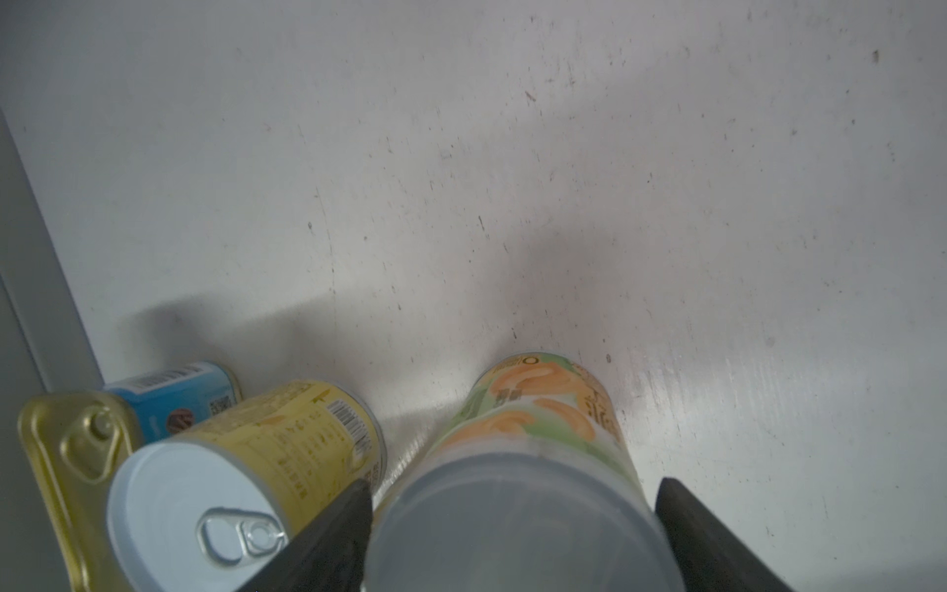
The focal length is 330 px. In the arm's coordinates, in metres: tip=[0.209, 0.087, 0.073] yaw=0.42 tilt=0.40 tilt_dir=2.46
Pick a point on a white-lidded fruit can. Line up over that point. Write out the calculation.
White-lidded fruit can: pixel (215, 494)
Going straight down, the gripper lands at: (533, 408)
Error right in the picture ≈ -0.110 m
Error up in the picture ≈ -0.012 m
Picture right, in the arm's axes = (cos(yaw), sin(yaw)) = (cos(0.42), sin(0.42)) = (0.913, 0.408)
Picture up, in the arm's axes = (-sin(yaw), cos(yaw)) = (-0.408, 0.913)
Move = error right · picture right + error up · picture up = -0.110 · (0.913, 0.408) + (-0.012) · (-0.408, 0.913) = (-0.096, -0.056) m
Goal = tip + move = (0.209, 0.087) + (-0.096, -0.056) = (0.113, 0.031) m
Length of the move = √((-0.096)² + (-0.056)²) = 0.111 m
Lined up to begin with (within 0.02 m)? 0.111 ≥ 0.02, so no
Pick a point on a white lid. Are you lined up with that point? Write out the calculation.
White lid: pixel (189, 514)
Going straight down, the gripper lands at: (533, 408)
Error right in the picture ≈ -0.123 m
Error up in the picture ≈ -0.022 m
Picture right, in the arm's axes = (cos(yaw), sin(yaw)) = (cos(0.42), sin(0.42)) = (0.913, 0.408)
Picture up, in the arm's axes = (-sin(yaw), cos(yaw)) = (-0.408, 0.913)
Move = error right · picture right + error up · picture up = -0.123 · (0.913, 0.408) + (-0.022) · (-0.408, 0.913) = (-0.103, -0.070) m
Goal = tip + move = (0.209, 0.087) + (-0.103, -0.070) = (0.106, 0.017) m
Length of the move = √((-0.103)² + (-0.070)²) = 0.125 m
Lined up (within 0.02 m)? 0.125 ≥ 0.02, so no
